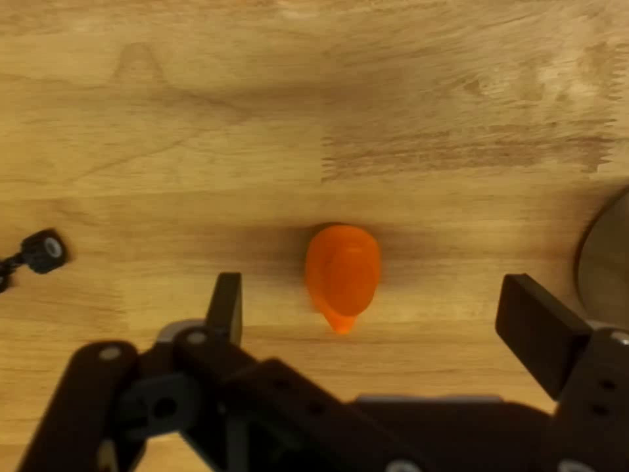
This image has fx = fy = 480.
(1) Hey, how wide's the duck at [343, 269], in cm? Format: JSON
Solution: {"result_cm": 4}
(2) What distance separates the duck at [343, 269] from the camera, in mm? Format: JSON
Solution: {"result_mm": 225}
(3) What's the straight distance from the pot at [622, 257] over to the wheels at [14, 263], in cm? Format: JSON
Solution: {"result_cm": 29}
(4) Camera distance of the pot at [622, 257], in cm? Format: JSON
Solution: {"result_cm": 21}
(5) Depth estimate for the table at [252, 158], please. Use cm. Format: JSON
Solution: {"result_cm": 24}
